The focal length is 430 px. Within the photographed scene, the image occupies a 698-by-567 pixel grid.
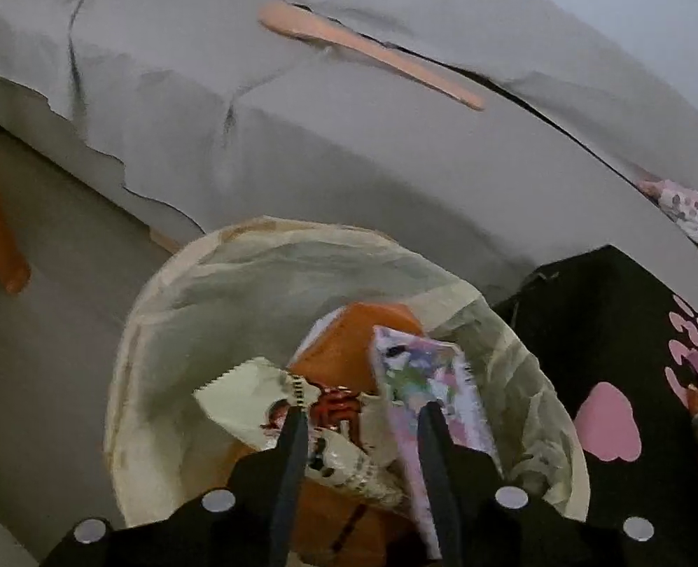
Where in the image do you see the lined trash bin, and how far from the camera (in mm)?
(343, 465), 160 mm

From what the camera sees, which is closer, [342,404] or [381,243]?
[342,404]

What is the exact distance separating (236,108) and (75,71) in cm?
40.6

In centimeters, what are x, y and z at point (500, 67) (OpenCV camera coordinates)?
(35.2, -52.0, 88.4)

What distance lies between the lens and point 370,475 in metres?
0.169

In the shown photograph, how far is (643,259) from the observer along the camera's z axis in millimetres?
543

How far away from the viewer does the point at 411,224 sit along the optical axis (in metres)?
0.526

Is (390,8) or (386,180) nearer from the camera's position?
(386,180)

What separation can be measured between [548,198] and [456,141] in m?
0.157

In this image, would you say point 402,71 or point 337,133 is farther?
point 402,71

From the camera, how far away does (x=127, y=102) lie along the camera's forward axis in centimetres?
60.9

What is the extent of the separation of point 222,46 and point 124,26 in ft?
0.693

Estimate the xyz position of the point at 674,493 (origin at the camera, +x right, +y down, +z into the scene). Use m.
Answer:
(0.233, 0.145, 0.213)

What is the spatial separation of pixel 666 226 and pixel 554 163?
338 millimetres

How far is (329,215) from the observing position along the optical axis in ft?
1.869

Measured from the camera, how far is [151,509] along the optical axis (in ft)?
0.403

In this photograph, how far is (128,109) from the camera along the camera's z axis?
24.21 inches

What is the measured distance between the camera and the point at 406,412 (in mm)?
179
